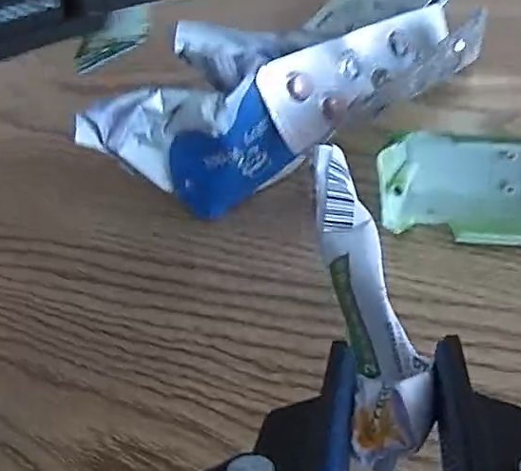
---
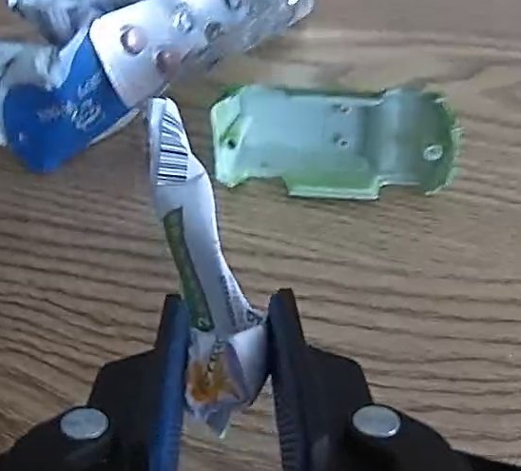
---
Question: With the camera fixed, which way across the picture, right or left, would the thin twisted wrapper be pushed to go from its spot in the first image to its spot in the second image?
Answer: left

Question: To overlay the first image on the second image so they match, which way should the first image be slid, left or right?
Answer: left

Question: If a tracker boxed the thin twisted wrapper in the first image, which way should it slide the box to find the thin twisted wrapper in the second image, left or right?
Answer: left

